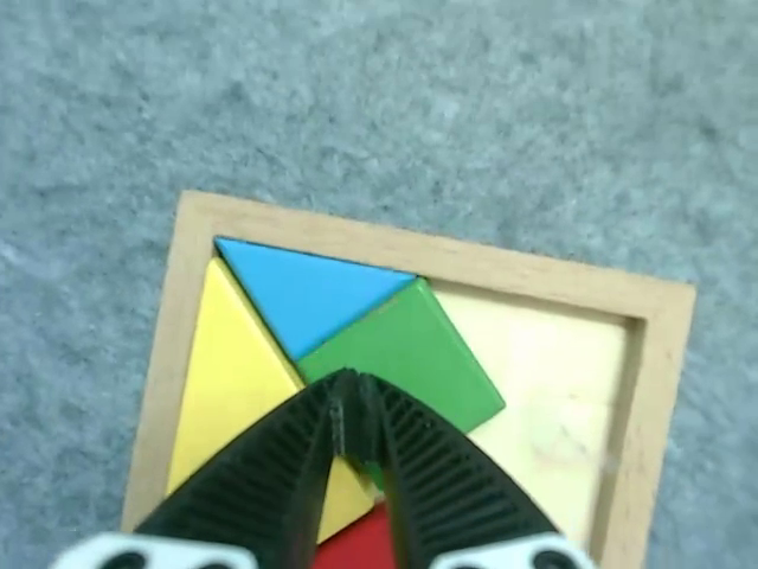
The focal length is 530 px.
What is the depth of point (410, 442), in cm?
10.1
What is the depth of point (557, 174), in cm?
13.0
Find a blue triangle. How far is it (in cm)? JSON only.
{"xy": [306, 295], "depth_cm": 12.7}
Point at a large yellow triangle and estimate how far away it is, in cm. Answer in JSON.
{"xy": [241, 376], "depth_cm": 13.0}
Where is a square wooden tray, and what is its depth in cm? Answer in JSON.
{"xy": [580, 343], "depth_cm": 12.8}
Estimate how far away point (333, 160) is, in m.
0.135
